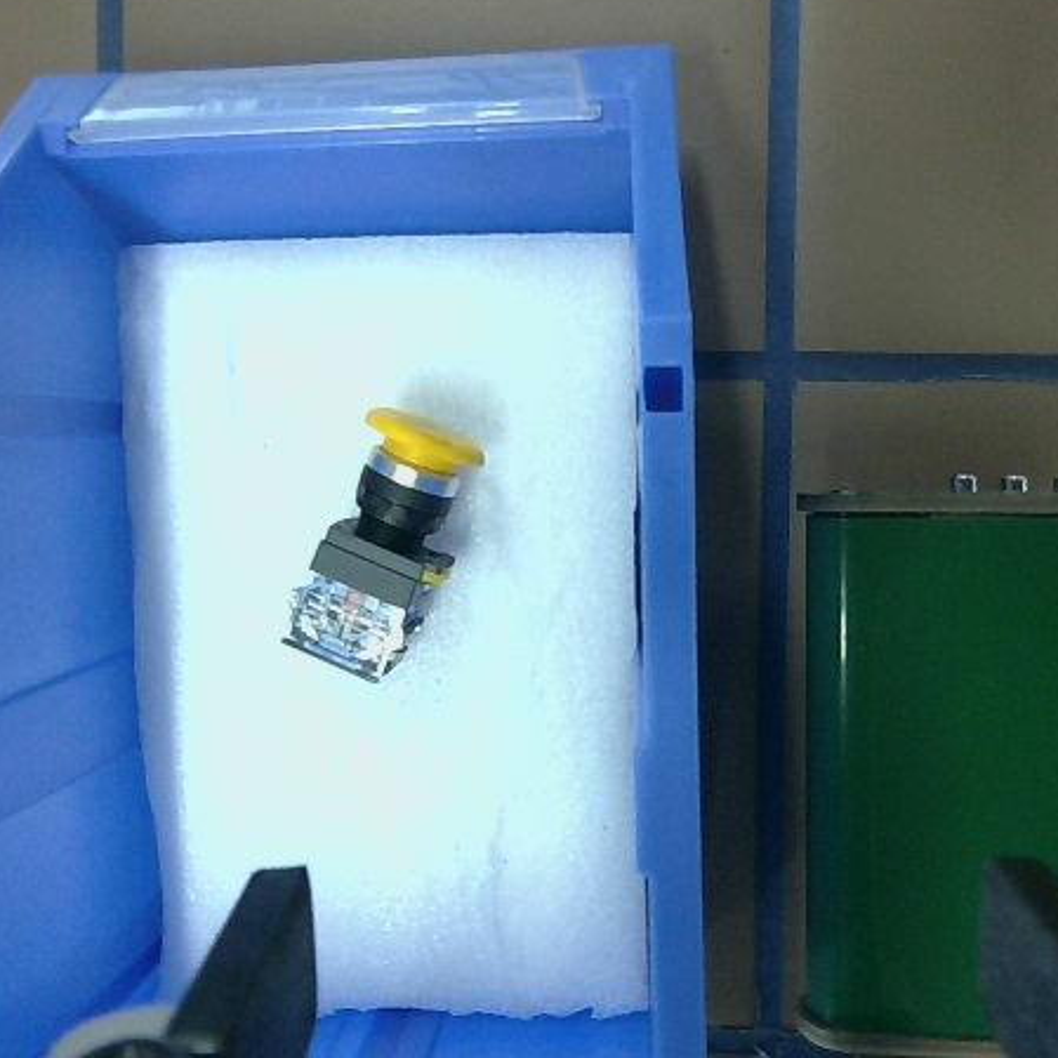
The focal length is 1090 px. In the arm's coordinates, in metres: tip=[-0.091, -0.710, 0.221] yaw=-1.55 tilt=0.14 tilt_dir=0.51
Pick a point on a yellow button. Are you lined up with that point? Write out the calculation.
Yellow button: at (418, 444)
Where the gripper would land: (636, 754)
Offset right in the image ≈ -0.062 m
Offset up in the image ≈ 0.075 m
Image right, in the arm's axes = (cos(yaw), sin(yaw)) = (cos(-1.55), sin(-1.55)) = (0.021, -1.000)
Image up, in the arm's axes = (-sin(yaw), cos(yaw)) = (1.000, 0.021)
Move = offset right × image right + offset up × image up = -0.062 × (0.021, -1.000) + 0.075 × (1.000, 0.021) = (0.074, 0.064) m
Goal = tip + move = (-0.091, -0.710) + (0.074, 0.064) = (-0.017, -0.646) m
Distance to move = √(0.074² + 0.064²) = 0.098 m
Lined up (within 0.02 m)? 0.098 ≥ 0.02, so no
